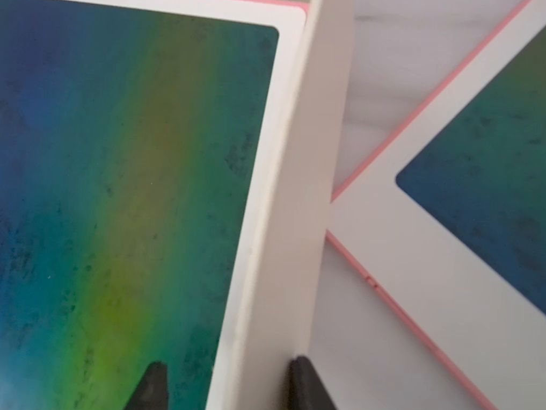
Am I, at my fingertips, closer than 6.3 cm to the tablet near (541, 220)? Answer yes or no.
No.
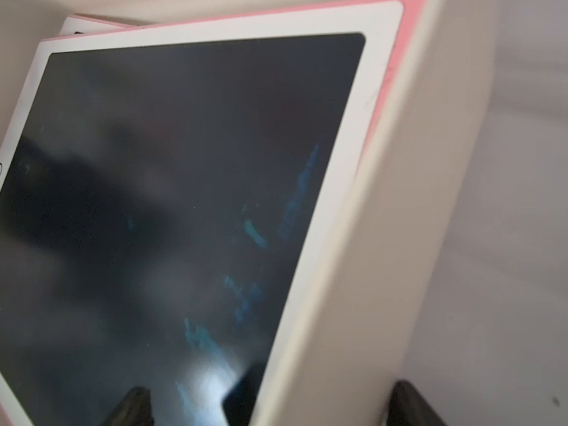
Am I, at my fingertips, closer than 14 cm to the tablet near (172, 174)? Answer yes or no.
Yes.
